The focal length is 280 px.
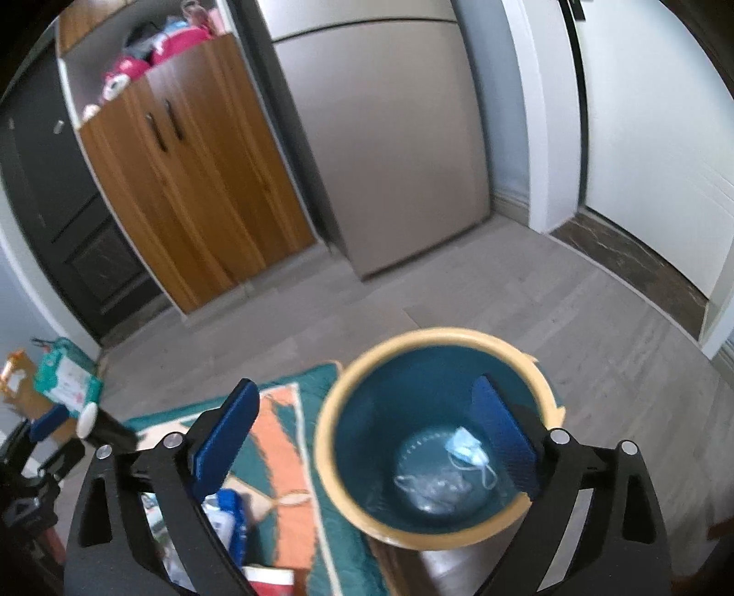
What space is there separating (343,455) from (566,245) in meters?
0.928

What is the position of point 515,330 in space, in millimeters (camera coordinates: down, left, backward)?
(66, -359, -616)

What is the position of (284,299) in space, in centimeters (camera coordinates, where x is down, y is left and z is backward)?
(-1.2, 29.1, -95.7)

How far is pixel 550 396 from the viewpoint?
0.237m

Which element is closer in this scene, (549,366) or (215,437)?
(215,437)

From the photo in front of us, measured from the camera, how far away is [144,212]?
0.669m

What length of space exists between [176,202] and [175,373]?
59.9cm

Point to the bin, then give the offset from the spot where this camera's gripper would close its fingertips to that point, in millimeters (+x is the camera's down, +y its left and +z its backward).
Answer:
(330, 440), offset (113, 41, -152)

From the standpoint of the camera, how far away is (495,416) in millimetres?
91

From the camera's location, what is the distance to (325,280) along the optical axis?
3.160ft

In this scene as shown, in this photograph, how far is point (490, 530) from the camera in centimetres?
16.6

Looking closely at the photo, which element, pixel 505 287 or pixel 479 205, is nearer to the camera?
pixel 505 287

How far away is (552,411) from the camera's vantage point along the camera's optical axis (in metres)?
0.225

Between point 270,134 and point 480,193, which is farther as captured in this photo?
point 480,193

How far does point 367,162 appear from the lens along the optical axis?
0.679 meters

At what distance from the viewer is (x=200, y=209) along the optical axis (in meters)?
0.759

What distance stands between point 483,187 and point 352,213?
0.495m

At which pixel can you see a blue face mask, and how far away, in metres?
(467,451), 0.424 metres

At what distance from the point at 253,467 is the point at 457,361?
0.992ft

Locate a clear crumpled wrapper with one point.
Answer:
(431, 493)
